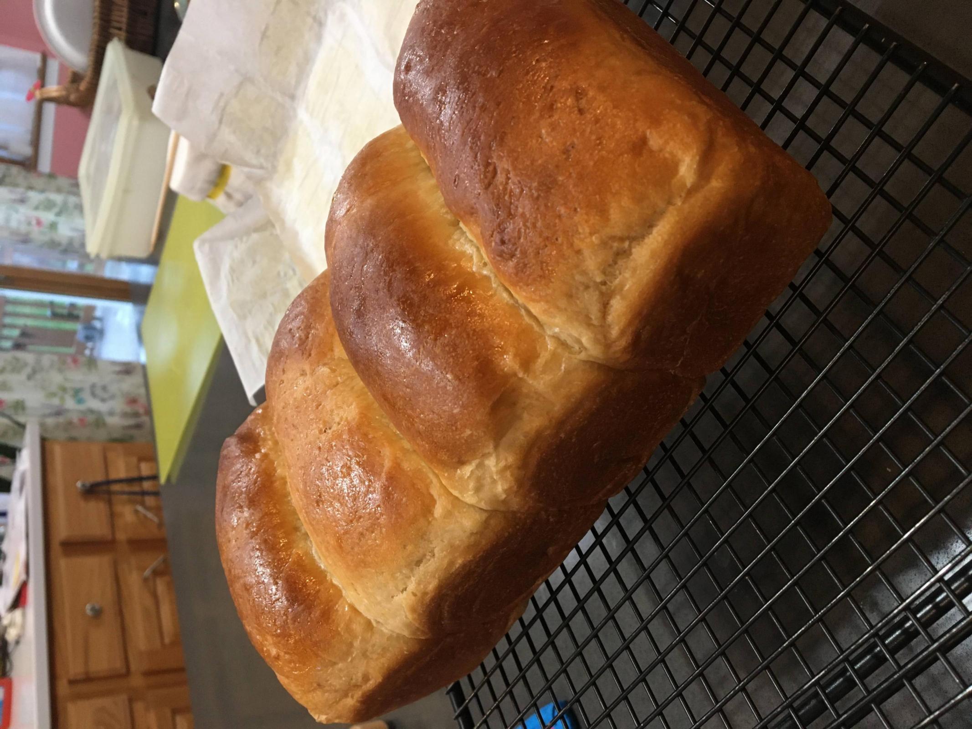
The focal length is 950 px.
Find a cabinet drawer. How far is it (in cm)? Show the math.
Location: (91, 617)
Endpoints: (85, 556), (97, 678)
Span in pixels = √((97 - 85)² + (678 - 556)²) = 123 px
True span ≈ 36.0 cm
Depth = focal length · true span / span in pixels = 950 · 36.0 / 123 = 278.0 cm
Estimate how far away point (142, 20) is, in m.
2.577
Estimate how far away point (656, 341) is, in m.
1.077
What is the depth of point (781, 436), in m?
1.254
